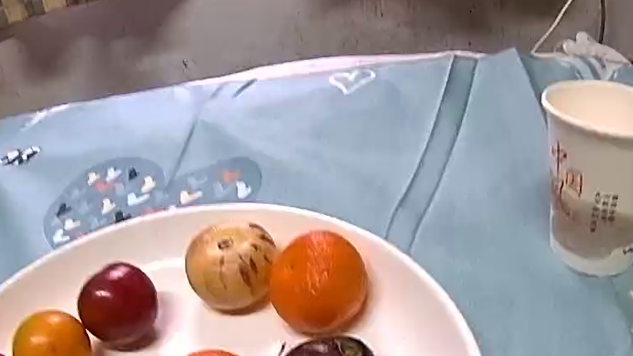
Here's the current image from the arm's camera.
(1) Knock the small red fruit at (120, 301) into the paper cup: which way does the paper cup go on camera, right or left?
1: right
2: left
Solution: 1
(2) If each half of the frame held a separate inventory, which half's inventory, left or right, would be missing the paper cup?
1: right
2: left
Solution: 2
(3) After a quarter turn clockwise of the image, which of the small red fruit at (120, 301) or the paper cup lies closer to the left edge?
1: the paper cup
2: the small red fruit
Solution: 2
